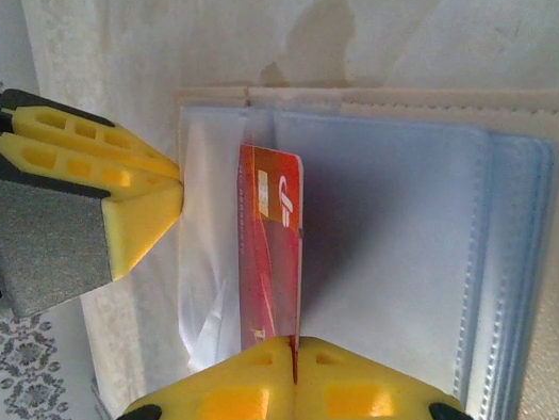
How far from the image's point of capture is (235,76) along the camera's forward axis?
137 mm

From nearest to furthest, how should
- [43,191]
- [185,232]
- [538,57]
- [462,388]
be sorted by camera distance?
[538,57] < [462,388] < [43,191] < [185,232]

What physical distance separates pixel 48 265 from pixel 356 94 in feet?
0.363

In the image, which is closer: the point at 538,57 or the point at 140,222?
the point at 538,57

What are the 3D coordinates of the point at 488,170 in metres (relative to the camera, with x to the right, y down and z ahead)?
(0.037, -0.007, 0.072)

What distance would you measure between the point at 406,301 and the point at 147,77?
16.8 cm

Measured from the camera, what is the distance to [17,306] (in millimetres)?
142

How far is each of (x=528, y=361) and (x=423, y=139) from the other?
4.5 centimetres

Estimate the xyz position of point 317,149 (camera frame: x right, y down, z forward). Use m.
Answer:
(0.010, -0.016, 0.109)

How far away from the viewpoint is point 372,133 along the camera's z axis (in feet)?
0.308

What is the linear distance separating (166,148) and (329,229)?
0.117 metres

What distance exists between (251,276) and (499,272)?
6.9cm

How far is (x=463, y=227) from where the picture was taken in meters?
0.079

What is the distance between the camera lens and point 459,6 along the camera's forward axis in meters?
0.072

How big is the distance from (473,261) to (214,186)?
0.300 feet

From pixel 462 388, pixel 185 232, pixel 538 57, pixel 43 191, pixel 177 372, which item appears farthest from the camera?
pixel 177 372

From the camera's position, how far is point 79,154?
5.63 inches

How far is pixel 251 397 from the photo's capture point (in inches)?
2.83

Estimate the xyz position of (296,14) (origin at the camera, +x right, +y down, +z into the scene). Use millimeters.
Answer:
(4, -51, 107)

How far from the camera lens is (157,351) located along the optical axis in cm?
28.3

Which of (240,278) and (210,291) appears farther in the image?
(210,291)

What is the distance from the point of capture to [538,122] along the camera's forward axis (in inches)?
2.56

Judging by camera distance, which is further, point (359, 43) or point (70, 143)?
point (70, 143)
